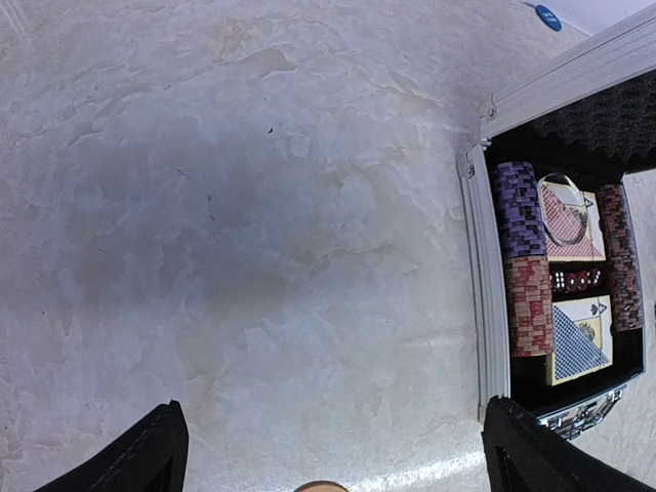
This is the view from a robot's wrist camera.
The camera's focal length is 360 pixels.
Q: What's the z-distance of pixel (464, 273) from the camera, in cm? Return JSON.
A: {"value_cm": 25.2}
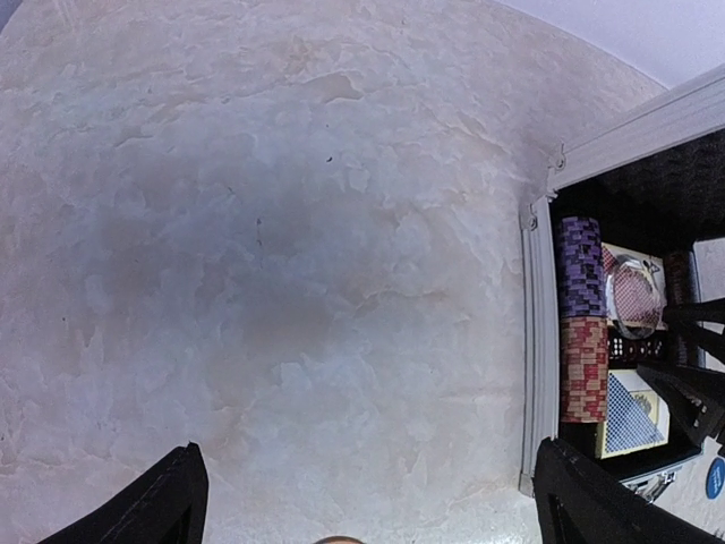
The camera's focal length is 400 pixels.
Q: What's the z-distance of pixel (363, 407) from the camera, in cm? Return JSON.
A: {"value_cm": 22.2}
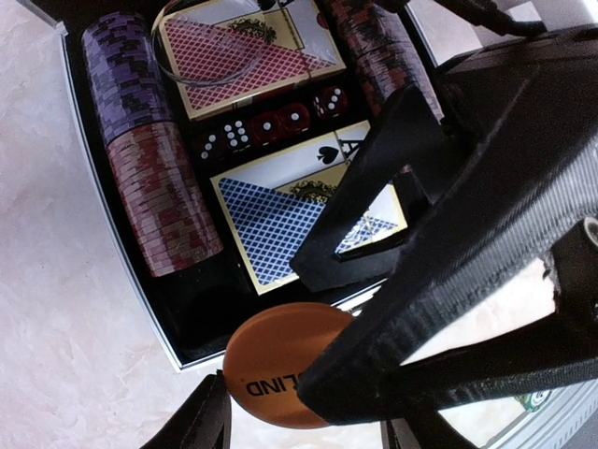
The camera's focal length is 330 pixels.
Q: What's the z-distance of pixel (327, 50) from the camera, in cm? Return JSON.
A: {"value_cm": 16.6}
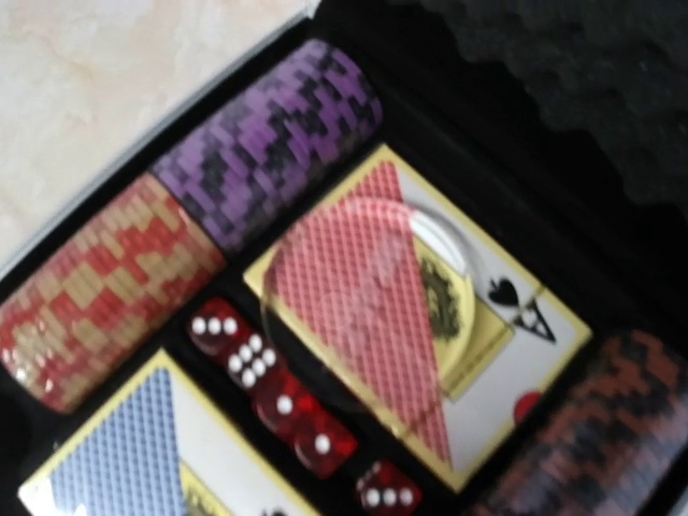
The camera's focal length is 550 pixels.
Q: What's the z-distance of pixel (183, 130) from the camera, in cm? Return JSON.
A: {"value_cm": 17.7}
